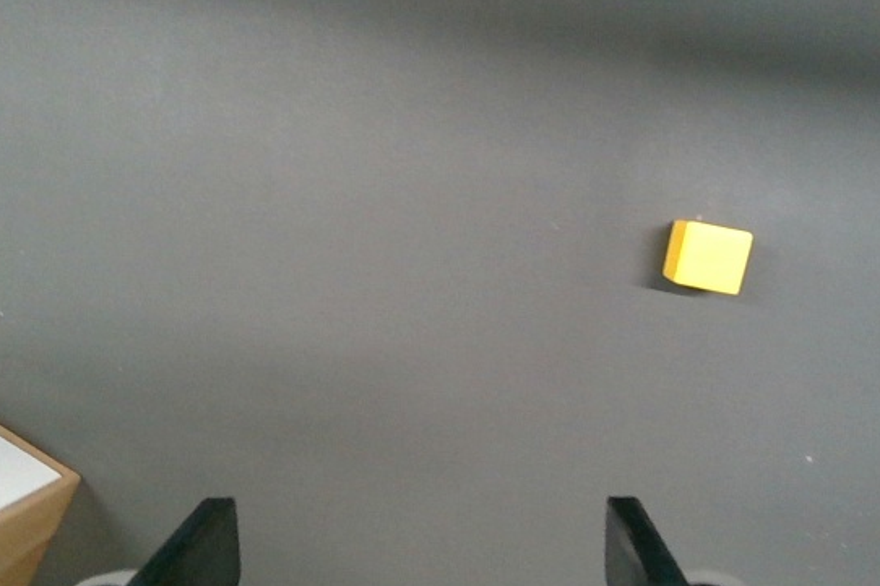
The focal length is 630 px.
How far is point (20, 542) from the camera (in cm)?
58.8
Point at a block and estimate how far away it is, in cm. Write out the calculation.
Position in the image: (708, 257)
Edges: (665, 248), (748, 266)
Apparent size = sqrt((748 - 665)**2 + (266 - 248)**2) = 85 px
Real size ~ 6.3 cm
Distance from the camera = focal length * real size / apparent size = 630 * 6.3 / 85 = 46.7 cm
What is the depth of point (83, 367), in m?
0.619
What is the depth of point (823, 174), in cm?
51.6
